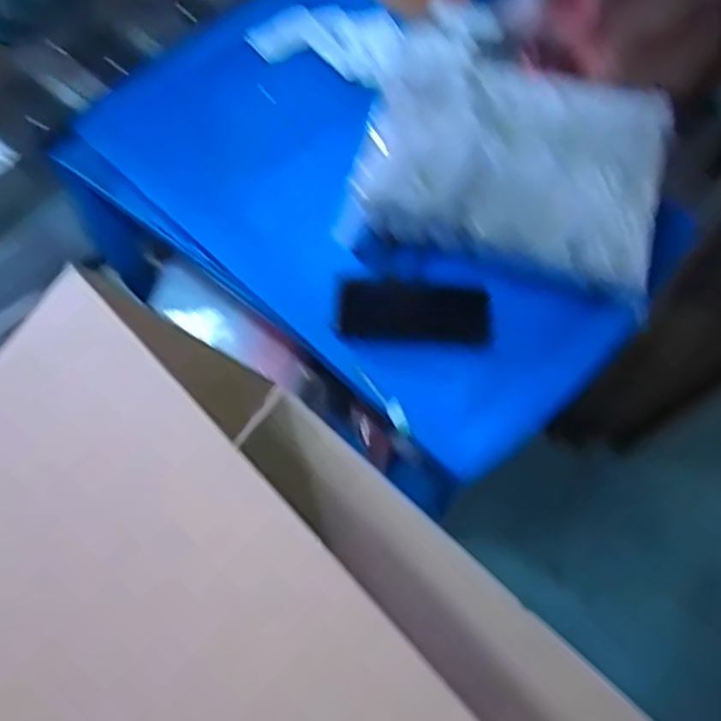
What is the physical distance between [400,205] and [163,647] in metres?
0.472

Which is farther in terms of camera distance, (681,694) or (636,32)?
(681,694)

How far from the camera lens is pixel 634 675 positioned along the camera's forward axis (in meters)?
1.161

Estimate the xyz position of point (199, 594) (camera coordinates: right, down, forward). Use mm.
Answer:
(-120, 175, 477)

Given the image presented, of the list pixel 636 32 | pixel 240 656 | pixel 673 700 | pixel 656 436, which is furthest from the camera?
pixel 673 700

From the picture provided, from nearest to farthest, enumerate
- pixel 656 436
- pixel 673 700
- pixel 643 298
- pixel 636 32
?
1. pixel 643 298
2. pixel 636 32
3. pixel 656 436
4. pixel 673 700

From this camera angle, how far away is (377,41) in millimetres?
853

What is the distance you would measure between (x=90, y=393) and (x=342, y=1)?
0.679 m

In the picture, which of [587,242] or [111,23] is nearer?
[587,242]

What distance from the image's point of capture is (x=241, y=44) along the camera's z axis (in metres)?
0.864

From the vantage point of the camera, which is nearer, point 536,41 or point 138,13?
point 536,41

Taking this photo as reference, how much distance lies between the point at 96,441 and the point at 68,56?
2.455 ft

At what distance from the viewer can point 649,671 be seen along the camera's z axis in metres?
1.177

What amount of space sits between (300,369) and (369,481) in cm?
32.1

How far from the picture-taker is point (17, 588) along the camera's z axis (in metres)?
0.442

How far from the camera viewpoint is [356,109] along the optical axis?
2.769 ft

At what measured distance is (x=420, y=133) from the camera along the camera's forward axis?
2.215ft

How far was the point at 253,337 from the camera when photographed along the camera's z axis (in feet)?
3.035

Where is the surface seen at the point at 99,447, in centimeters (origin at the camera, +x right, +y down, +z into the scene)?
(-19.0, 6.3, 46.6)

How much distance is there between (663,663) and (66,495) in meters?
1.179

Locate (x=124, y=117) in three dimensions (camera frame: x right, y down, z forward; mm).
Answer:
(-289, -298, 785)

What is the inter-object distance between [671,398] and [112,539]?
0.724 m

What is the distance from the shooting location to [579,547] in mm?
1320
